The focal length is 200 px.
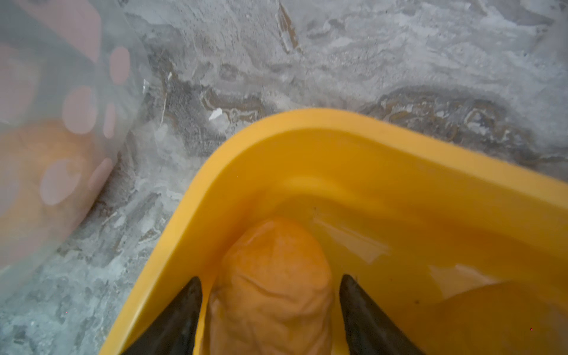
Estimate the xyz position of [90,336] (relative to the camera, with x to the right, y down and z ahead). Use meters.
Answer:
(-0.132, 0.110, 0.144)

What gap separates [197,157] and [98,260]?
10.8 centimetres

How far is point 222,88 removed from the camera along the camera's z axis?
170 mm

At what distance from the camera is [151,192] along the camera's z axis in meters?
0.161

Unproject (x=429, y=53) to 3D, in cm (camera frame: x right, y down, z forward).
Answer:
(11.8, -8.5, 14.9)

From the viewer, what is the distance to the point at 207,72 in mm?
176

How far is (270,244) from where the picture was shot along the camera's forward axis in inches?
3.70

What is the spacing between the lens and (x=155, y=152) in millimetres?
168

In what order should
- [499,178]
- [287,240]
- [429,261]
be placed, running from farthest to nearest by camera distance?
[429,261]
[287,240]
[499,178]

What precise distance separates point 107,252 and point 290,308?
0.156 meters

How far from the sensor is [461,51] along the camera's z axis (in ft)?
0.477

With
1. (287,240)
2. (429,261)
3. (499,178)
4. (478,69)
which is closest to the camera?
(499,178)

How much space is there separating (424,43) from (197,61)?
18.6 cm

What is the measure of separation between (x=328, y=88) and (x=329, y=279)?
5.02 inches

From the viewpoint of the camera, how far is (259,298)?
83 millimetres

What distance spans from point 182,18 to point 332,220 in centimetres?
22.2

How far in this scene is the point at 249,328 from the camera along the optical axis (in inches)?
3.18

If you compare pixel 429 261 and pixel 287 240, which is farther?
pixel 429 261

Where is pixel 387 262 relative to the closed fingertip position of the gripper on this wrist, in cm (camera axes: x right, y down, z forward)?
(7.0, 0.0, 2.7)

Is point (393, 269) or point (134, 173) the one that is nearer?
point (393, 269)

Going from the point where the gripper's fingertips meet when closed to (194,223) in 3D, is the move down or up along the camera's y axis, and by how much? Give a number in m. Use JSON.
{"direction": "up", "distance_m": 0.033}

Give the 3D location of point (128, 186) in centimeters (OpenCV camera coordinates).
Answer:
(-12.0, 0.9, 16.5)

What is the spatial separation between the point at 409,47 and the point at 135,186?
24.1 centimetres

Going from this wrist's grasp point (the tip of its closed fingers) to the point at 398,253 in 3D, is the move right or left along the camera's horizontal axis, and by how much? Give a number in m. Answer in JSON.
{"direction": "right", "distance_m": 0.077}

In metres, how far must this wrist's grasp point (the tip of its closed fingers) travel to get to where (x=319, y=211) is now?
0.056

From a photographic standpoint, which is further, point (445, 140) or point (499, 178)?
point (445, 140)

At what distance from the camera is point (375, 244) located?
125mm
